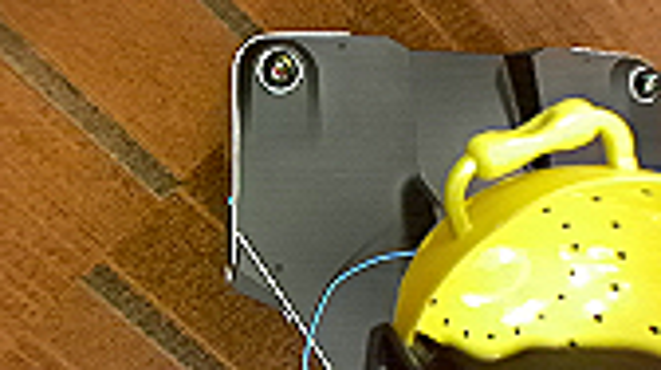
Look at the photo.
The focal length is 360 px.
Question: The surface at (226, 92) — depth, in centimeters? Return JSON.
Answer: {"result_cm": 70.1}

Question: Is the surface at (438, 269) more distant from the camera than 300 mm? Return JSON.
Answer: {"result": false}

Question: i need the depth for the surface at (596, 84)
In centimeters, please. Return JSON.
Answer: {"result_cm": 53.8}

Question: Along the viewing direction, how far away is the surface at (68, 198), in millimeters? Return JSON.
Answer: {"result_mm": 651}

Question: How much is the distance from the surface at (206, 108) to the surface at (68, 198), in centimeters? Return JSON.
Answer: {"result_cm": 29.7}

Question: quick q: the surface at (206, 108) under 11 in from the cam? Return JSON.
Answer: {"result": false}

